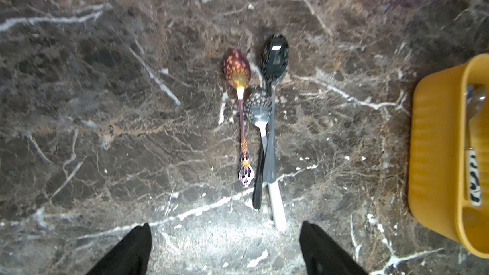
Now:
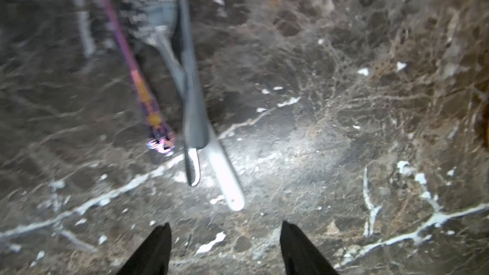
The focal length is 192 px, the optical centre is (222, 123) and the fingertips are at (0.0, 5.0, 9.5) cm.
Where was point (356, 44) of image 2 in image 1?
[343, 143]
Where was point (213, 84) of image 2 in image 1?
[276, 150]
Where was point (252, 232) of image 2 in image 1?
[285, 253]
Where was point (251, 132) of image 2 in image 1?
[291, 181]
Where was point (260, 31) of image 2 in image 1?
[301, 128]
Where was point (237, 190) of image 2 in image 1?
[282, 216]
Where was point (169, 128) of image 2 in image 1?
[251, 170]
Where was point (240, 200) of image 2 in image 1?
[284, 223]
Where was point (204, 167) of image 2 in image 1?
[263, 198]
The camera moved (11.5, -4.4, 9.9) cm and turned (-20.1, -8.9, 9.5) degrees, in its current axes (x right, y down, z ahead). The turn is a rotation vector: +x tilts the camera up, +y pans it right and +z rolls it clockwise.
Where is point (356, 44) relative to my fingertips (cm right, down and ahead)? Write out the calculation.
Match in image 1: (343, 143)
Lens distortion: small
Corrected for the turn = (343, 143) rotated by (20.1, 8.9, -9.5) degrees = (393, 46)
Disparity in x = 393 - 356 = 37 px
Pixels from centre = 393 - 222 = 171 px
Depth = (focal length · move right - pixels from centre · move ahead) / disparity = (192 · 11.5 - 171 · 9.9) / 37 = (2208 - 1692.9) / 37 = 515.1 / 37 = 13.9 cm
Right of the camera ≈ 9.7 cm
Down from the camera ≈ -5.3 cm
Offset = (right, down, depth) - fingertips = (9.7, -5.3, 13.9) - (0.0, 5.0, 9.5) = (9.7, -10.3, 4.4) cm
Between the fingers? no
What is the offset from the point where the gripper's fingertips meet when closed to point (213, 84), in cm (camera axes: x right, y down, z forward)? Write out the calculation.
Match in image 1: (276, 150)
Lens distortion: small
Corrected for the turn = (276, 150) rotated by (20.1, 8.9, -9.5) degrees = (310, 69)
Disparity in x = 310 - 213 = 97 px
Pixels from centre = 310 - 222 = 88 px
Depth = (focal length · move right - pixels from centre · move ahead) / disparity = (192 · 11.5 - 88 · 9.9) / 97 = (2208 - 871.2) / 97 = 1336.8 / 97 = 13.8 cm
Right of the camera = (x - centre x) · depth / focal length = (213 - 222) · 13.8 / 192 = -0.6 cm
Down from the camera = (y - centre y) · depth / focal length = (84 - 123) · 13.8 / 192 = -2.8 cm
Offset = (right, down, depth) - fingertips = (-0.6, -2.8, 13.8) - (0.0, 5.0, 9.5) = (-0.6, -7.8, 4.3) cm
Between the fingers? no
